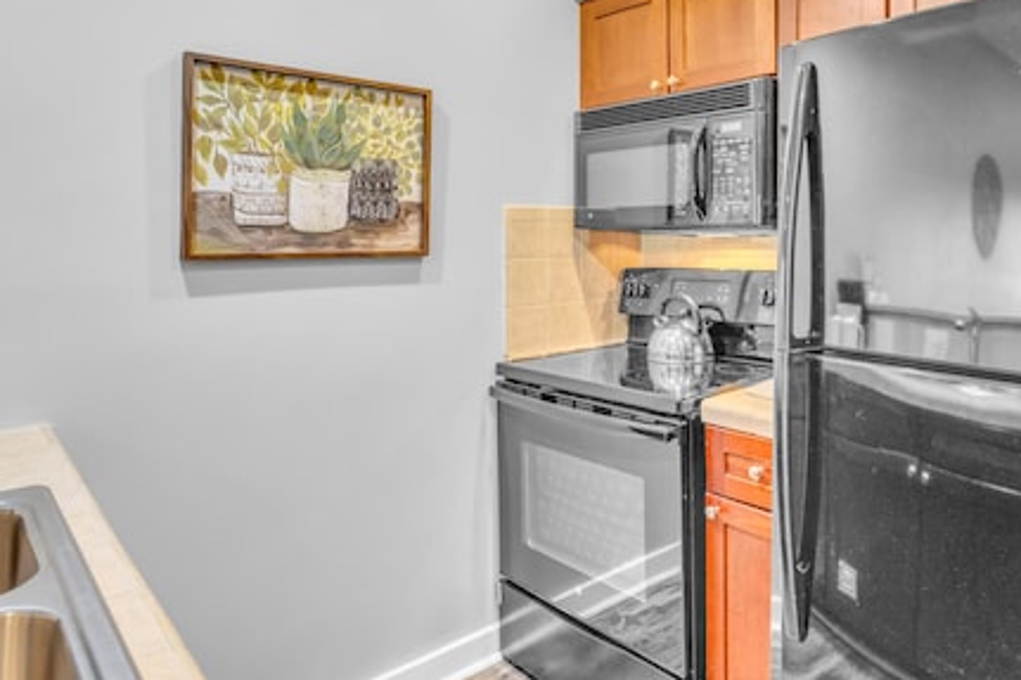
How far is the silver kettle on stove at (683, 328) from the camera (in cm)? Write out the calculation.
Edge pixels: (679, 293), (679, 363)
Actual size ~ 21.3 cm
Size in pixels = 363 - 293 = 70 px
Focal length ~ 770 px
Depth = focal length * actual size / size in pixels = 770 * 21.3 / 70 = 234.3 cm
